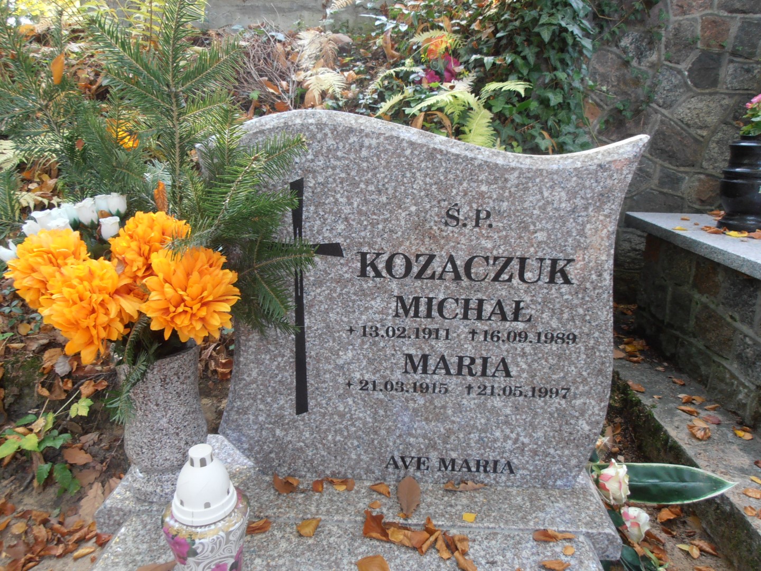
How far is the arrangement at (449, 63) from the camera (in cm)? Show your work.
Edges: (444, 32), (444, 81)
Real span ≈ 16.4 cm
Span in the image = 81 − 32 = 49 px
Focal length ≈ 530 px
Depth = focal length × real span / span in the image = 530 × 16.4 / 49 = 177.4 cm
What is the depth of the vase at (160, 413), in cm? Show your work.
Edges: (158, 358), (168, 501)
Real span ≈ 24.8 cm
Span in the image = √((168 − 158)² + (501 − 358)²) = 143 px
Depth = focal length × real span / span in the image = 530 × 24.8 / 143 = 91.9 cm
